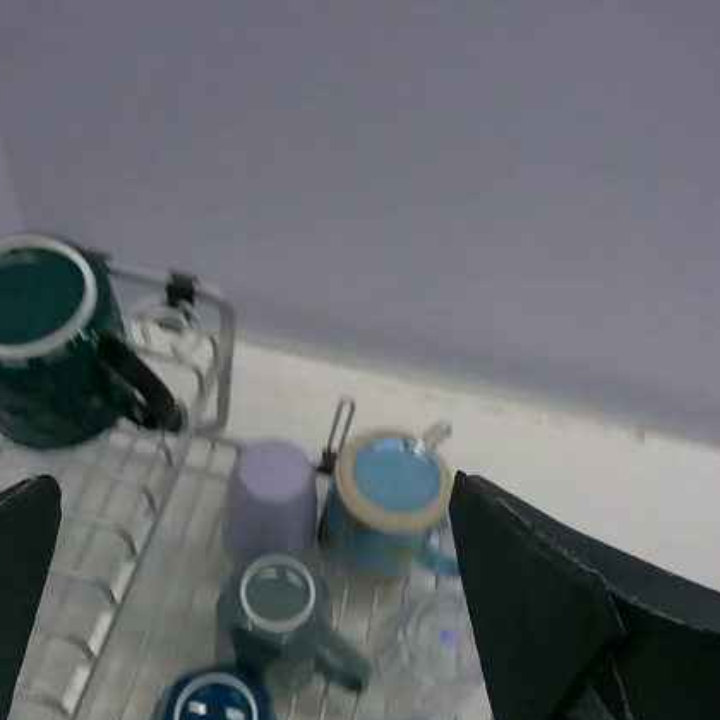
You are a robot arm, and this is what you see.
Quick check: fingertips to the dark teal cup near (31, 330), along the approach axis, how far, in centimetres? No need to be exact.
Something like 15 cm.
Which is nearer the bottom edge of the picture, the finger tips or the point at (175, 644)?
The point at (175, 644) is closer to the bottom edge than the finger tips.
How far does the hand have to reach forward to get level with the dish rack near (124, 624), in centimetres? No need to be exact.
16 cm from the fingertips.
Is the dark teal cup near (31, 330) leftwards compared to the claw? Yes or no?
Yes
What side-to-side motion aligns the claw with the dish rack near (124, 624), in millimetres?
About 124 mm to the left.
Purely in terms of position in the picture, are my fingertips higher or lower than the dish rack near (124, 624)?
The fingertips are higher in the picture.
